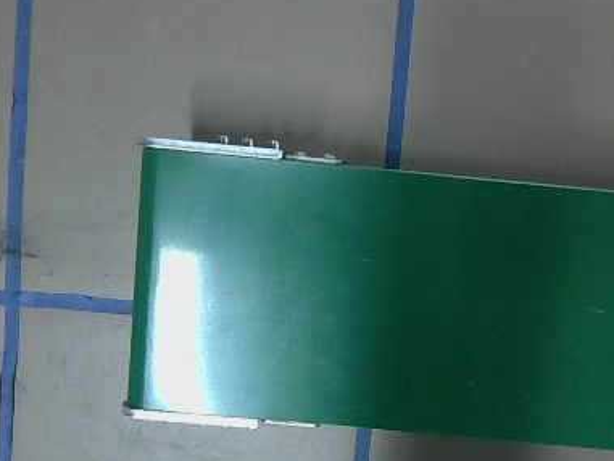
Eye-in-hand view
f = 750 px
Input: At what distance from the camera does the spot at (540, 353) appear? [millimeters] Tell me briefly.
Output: 416 mm from the camera.
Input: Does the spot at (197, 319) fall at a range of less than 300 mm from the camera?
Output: No.
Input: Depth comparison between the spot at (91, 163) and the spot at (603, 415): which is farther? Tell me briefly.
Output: It would be the spot at (91, 163).
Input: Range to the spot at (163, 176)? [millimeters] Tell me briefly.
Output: Close to 432 mm.
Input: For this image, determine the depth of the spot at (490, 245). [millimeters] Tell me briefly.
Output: It's roughly 417 mm from the lens.
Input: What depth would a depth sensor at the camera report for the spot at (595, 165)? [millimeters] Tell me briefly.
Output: The camera is 476 mm from the spot at (595, 165).
